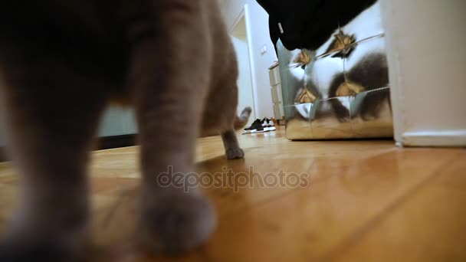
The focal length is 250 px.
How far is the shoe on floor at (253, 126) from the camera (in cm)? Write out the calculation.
Edge pixels: (244, 132), (263, 127)
Actual span ≈ 27.5 cm
Span in pixels = √((263 - 244)² + (132 - 127)²) = 20 px
Depth = focal length × actual span / span in pixels = 250 × 27.5 / 20 = 343.8 cm
